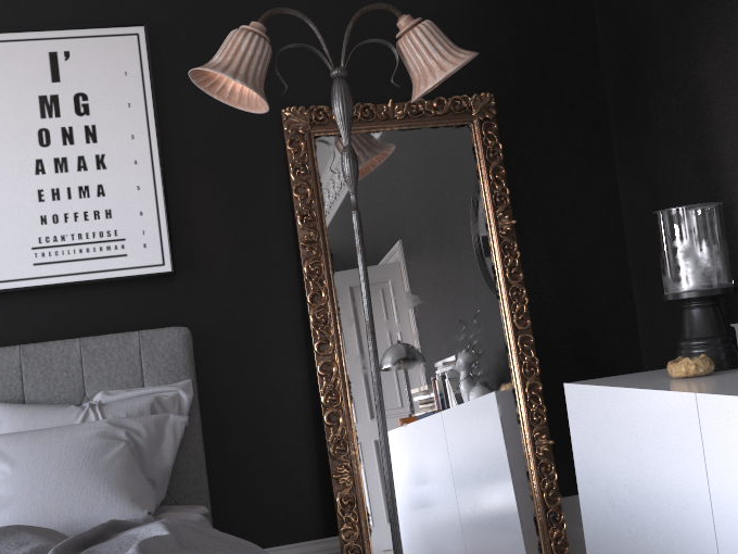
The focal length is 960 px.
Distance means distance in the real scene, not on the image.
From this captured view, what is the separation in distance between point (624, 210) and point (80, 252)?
247 cm

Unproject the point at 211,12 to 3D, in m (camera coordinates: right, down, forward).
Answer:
(-0.69, -1.15, 4.18)

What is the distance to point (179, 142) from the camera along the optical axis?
13.5 ft

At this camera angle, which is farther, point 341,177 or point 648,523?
point 341,177

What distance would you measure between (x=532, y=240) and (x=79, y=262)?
2.01 metres

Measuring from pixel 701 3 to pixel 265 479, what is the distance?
8.58ft

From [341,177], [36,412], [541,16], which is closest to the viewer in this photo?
[36,412]

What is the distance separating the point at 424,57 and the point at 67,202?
1.57 m

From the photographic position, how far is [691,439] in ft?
9.90

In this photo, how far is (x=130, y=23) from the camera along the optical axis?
4033 mm

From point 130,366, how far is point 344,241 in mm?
1046

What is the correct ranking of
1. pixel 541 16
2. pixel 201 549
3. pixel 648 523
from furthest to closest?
pixel 541 16, pixel 648 523, pixel 201 549

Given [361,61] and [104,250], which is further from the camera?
[361,61]

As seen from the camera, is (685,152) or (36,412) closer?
(36,412)

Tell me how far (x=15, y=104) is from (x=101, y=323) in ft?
3.15

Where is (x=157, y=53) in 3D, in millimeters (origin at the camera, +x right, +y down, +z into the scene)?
(-908, -959, 4109)

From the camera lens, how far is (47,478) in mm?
3153

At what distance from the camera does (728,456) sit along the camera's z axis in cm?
284

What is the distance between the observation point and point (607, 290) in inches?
178

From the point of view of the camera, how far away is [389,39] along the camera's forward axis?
14.3 feet

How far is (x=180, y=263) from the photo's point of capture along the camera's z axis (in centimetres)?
407

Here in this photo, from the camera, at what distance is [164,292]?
4.04m

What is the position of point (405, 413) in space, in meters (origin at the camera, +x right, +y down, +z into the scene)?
(0.15, 0.58, 4.10)
